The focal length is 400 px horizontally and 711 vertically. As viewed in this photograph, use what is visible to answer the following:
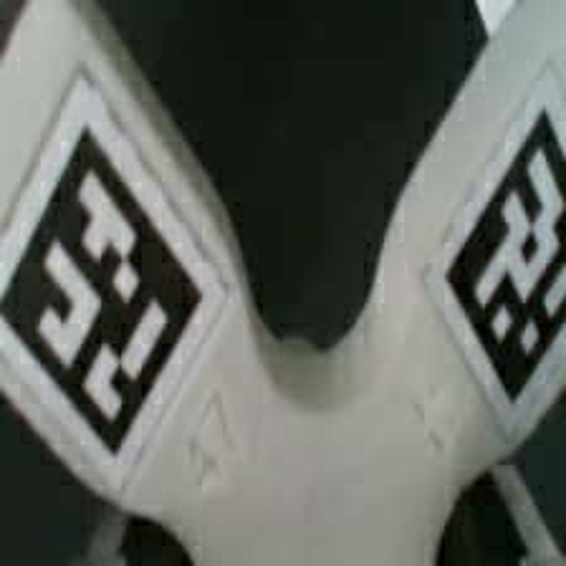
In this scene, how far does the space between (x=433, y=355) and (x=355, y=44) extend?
91 mm

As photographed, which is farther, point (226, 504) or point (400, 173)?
point (400, 173)

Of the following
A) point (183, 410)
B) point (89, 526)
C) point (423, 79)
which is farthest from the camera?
point (89, 526)

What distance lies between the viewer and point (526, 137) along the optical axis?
5.9 cm

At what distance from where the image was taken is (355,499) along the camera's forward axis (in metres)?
0.069

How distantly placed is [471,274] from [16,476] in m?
0.173

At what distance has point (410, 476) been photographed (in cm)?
6.9

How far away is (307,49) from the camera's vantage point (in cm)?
13.8

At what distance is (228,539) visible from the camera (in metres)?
0.068

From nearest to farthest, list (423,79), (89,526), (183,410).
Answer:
(183,410)
(423,79)
(89,526)

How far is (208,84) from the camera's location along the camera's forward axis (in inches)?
5.43

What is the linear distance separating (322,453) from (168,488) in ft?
0.083

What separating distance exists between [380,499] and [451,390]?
1.6 centimetres

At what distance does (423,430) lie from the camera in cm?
6.8

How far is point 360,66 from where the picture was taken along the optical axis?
141 millimetres

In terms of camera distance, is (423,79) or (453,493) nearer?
(453,493)

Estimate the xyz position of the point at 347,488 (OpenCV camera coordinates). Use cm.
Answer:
(1.0, 2.0, 6.9)

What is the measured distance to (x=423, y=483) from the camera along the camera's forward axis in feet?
0.230

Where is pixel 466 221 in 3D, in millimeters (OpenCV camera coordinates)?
(27, -5, 60)

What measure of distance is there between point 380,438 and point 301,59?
0.305ft

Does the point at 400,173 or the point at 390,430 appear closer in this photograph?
the point at 390,430

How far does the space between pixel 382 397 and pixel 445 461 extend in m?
0.014

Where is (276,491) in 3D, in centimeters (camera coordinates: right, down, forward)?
(-0.2, 2.0, 6.7)
